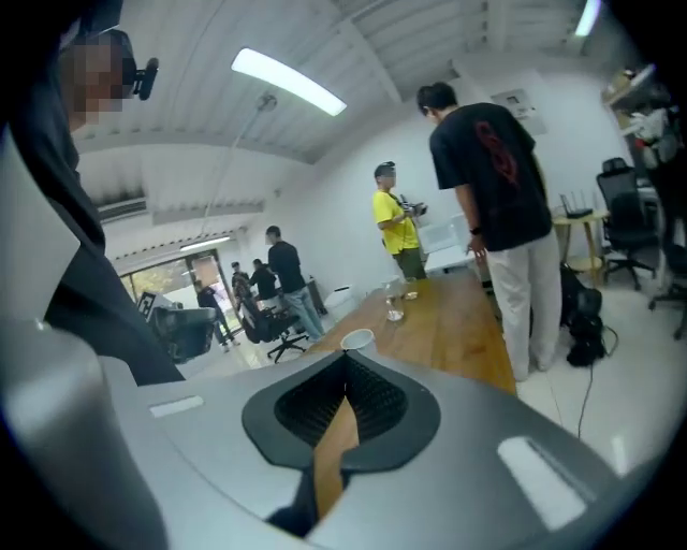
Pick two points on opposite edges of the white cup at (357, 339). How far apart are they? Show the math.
Physical size ≈ 8.1 cm
Edge pixels: (340, 345), (374, 334)
Size in the image = √((374 − 340)² + (345 − 334)²) = 36 px
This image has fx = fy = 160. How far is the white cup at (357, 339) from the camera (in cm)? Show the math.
Distance = focal length × physical size / size in the image = 160 × 8.1 / 36 = 36.0 cm
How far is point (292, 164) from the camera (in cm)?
260.1
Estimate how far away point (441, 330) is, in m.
0.39
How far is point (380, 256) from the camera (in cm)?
234.7
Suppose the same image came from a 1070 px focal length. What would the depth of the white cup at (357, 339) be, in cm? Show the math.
Distance = focal length × physical size / size in the image = 1070 × 8.1 / 36 = 240.8 cm
